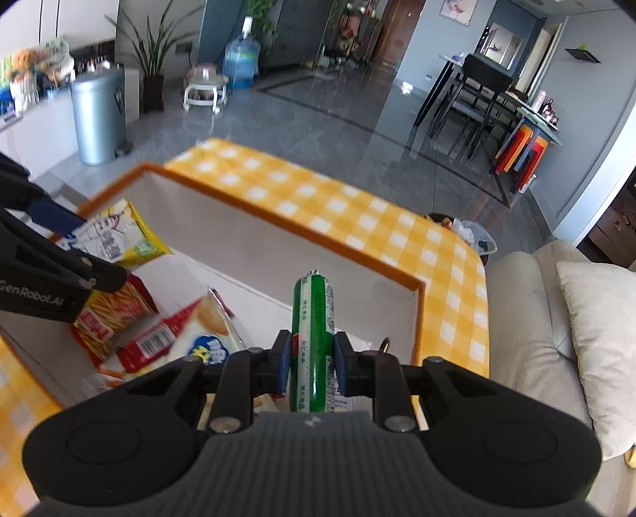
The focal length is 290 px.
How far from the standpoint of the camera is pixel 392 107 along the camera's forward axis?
8.468 ft

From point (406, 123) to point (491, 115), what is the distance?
1.026 metres

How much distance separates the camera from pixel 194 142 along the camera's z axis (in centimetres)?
127.5

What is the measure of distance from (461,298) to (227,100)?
76.94 inches

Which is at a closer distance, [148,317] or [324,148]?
[148,317]

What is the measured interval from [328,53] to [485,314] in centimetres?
417.5

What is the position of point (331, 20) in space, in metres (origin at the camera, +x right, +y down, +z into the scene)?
(0.221, -2.956, 2.634)

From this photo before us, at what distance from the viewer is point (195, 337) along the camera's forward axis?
0.186m

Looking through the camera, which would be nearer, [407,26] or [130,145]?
[130,145]

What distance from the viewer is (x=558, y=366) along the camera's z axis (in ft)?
1.289

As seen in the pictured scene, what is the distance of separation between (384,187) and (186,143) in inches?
39.84

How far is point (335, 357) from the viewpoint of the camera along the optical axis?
12.1cm

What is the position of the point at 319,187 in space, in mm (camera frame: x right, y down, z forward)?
(11, -136, 489)

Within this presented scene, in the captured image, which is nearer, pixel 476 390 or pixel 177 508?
pixel 177 508

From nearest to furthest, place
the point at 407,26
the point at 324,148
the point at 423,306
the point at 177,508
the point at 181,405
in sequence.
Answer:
1. the point at 177,508
2. the point at 181,405
3. the point at 423,306
4. the point at 324,148
5. the point at 407,26

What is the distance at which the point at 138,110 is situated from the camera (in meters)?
1.289

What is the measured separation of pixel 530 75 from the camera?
2.626m

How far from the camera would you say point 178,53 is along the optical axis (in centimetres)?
152.3

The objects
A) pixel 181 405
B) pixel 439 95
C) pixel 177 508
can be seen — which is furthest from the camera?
pixel 439 95

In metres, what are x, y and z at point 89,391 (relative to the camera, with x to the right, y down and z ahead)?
(-0.198, 0.108, 0.193)

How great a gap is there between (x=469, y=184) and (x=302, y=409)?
7.085ft

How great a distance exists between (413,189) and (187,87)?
1447 millimetres

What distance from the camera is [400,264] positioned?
41.7 centimetres
